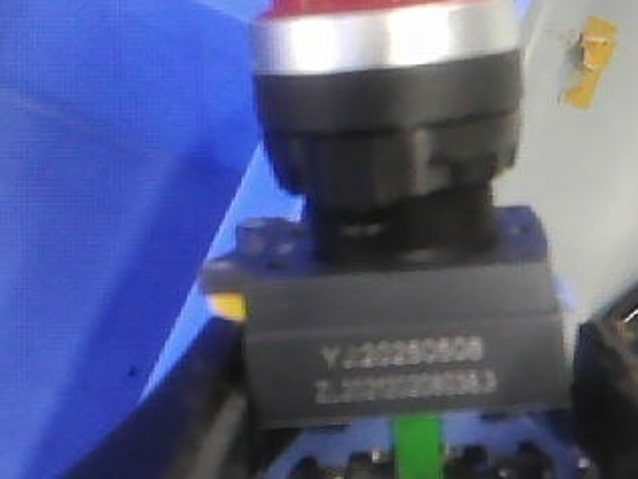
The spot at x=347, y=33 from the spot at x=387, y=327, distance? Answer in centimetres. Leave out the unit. 3.2
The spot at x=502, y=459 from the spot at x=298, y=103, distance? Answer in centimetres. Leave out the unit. 4.6
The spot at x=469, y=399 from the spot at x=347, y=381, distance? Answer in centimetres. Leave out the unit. 1.3
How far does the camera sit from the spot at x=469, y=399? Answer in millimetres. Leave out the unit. 108
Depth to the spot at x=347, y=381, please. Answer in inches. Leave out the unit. 4.3
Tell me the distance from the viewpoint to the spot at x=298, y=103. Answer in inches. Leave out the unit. 4.1
